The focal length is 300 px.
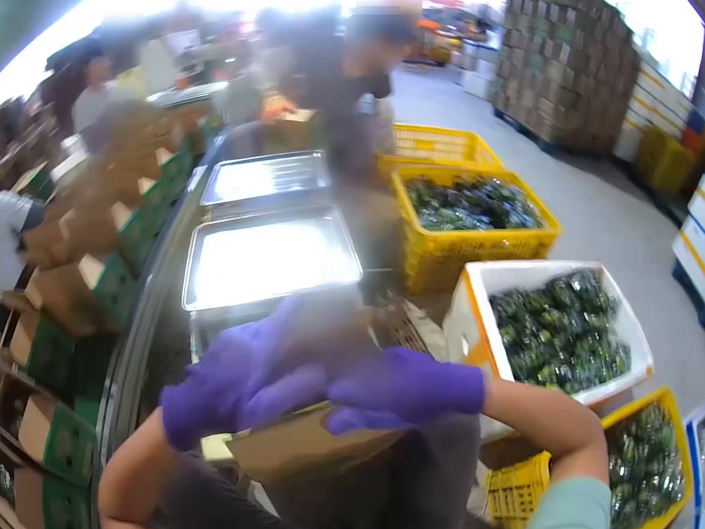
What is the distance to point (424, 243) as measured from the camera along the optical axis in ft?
2.766

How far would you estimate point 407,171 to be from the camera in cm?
98.1

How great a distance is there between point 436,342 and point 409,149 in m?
1.017

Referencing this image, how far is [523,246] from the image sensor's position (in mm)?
931

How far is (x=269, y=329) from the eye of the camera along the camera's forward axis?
24.9cm

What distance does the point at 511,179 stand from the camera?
108.7cm

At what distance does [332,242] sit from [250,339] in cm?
38.7

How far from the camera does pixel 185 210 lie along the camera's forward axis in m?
0.812

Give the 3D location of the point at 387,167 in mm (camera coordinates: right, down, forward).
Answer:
(129, -364, 1092)

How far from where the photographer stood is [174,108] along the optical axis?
0.874 metres

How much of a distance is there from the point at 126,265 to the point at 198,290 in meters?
0.205

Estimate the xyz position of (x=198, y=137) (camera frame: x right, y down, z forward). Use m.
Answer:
(-0.560, -0.461, 0.920)

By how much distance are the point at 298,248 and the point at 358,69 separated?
2.731ft

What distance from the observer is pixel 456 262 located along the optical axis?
92.4cm

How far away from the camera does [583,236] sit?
1.207 metres

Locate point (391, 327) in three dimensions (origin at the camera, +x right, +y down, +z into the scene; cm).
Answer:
(9.2, 14.9, 69.9)
